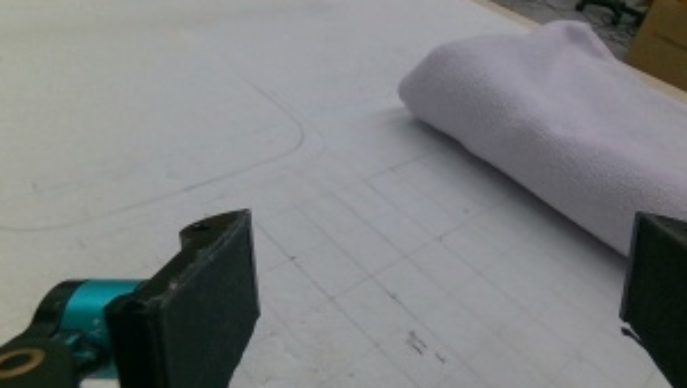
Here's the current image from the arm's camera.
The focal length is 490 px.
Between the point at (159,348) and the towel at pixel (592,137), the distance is 21 centimeters.
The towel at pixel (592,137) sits 22 centimeters from the camera.
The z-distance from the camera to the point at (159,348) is 6 centimeters.
